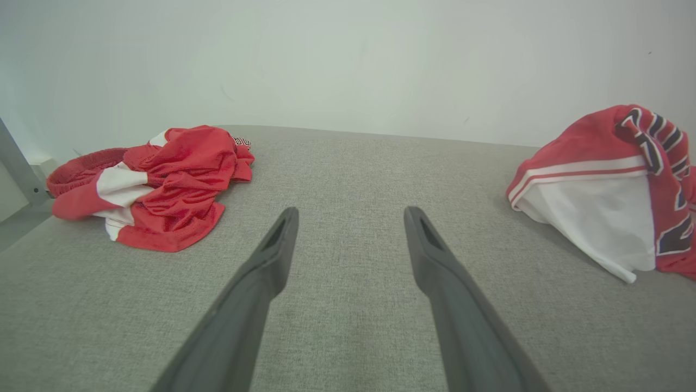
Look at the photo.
1. Which is farther from the spot the photo was taken from, the point at (563,262) or the point at (179,43)?
The point at (179,43)
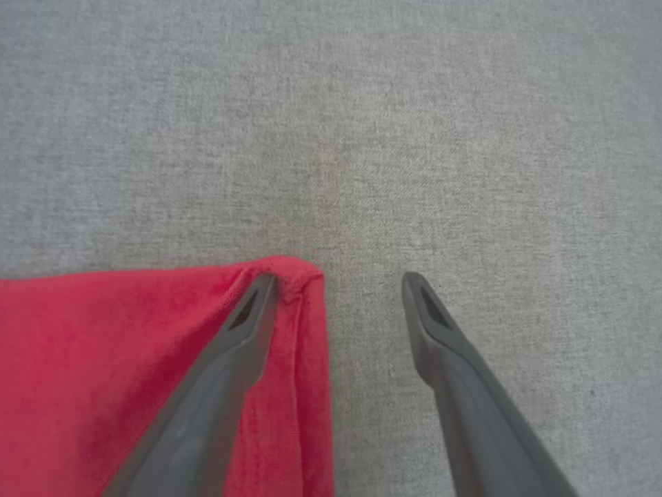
2. Which is farther from the spot the photo was taken from, the point at (635,272) or the point at (59,442)?
The point at (635,272)
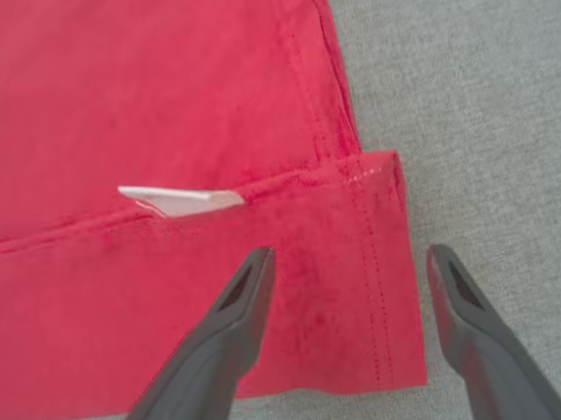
3. Which is farther from the spot the photo was taken from, the point at (223,342) or the point at (529,217)?
The point at (529,217)
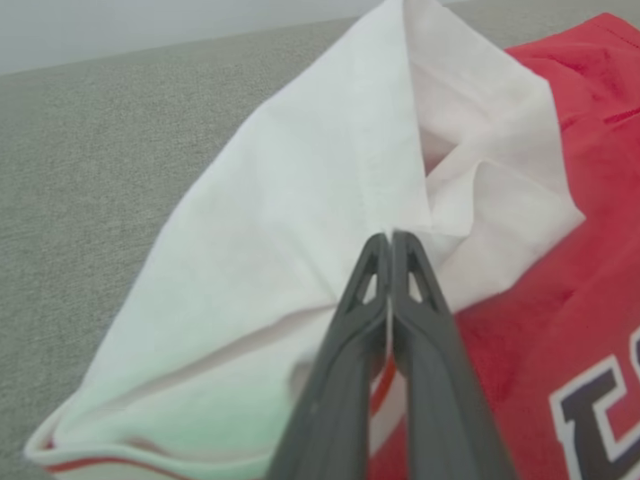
4. Which is farther from the spot the photo was taken from, the point at (223,82) or the point at (117,30)?
The point at (117,30)
